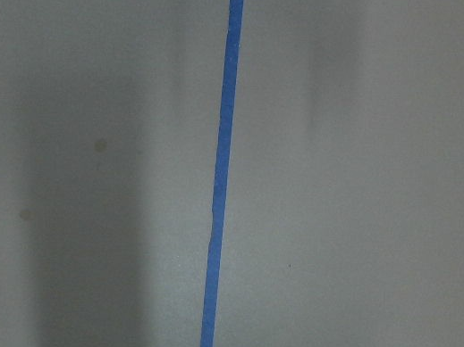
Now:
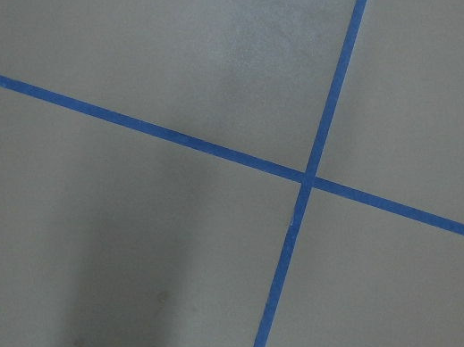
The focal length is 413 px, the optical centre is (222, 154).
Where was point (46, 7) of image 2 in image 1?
out of view
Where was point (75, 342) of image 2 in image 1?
[22, 213]
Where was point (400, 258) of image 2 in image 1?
[366, 40]
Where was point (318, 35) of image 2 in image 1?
out of view
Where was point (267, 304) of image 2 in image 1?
[221, 127]
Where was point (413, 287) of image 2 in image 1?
[386, 71]
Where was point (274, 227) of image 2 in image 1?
[209, 38]
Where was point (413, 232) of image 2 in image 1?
[378, 5]
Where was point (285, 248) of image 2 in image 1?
[228, 59]
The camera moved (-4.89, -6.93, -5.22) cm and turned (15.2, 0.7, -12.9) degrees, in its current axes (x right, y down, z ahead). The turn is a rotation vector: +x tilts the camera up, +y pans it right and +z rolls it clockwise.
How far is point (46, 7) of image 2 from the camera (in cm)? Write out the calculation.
In image 1: out of view, so can't triangulate
Depth ≈ 38.5 cm
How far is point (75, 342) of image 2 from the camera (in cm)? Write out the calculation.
In image 1: (22, 213)
Lens distortion: small
Corrected for the turn = (22, 213) rotated by (-15.2, -0.7, 12.9) degrees = (-18, 280)
Disparity in x = -18 - 75 = -93 px
Pixels from centre = -18 - 222 = -240 px
Depth = (focal length * move right - pixels from centre * move ahead) / disparity = (413 * (-4.89) - (-240) * (-5.22)) / (-93) = (-2019.57 - 1252.8) / (-93) = -3272.37 / (-93) = 35.2 cm
